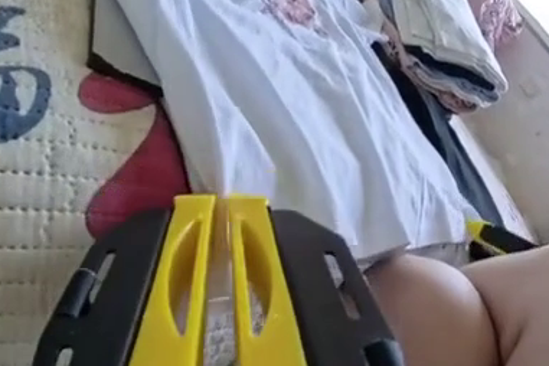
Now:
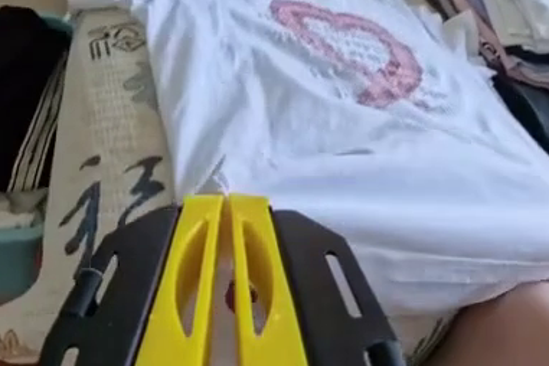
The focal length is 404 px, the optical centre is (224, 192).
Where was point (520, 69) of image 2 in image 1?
[415, 69]
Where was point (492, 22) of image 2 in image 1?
[396, 19]
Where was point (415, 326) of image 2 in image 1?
hidden
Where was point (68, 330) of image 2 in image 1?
on the gripper
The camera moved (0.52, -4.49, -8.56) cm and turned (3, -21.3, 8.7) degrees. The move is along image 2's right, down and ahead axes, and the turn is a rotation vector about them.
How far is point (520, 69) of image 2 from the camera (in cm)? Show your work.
In image 1: (415, 69)
Lens distortion: too large to triangulate
Depth ≈ 67.7 cm
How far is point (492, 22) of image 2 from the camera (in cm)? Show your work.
In image 1: (396, 19)
Lens distortion: too large to triangulate
Depth ≈ 72.1 cm
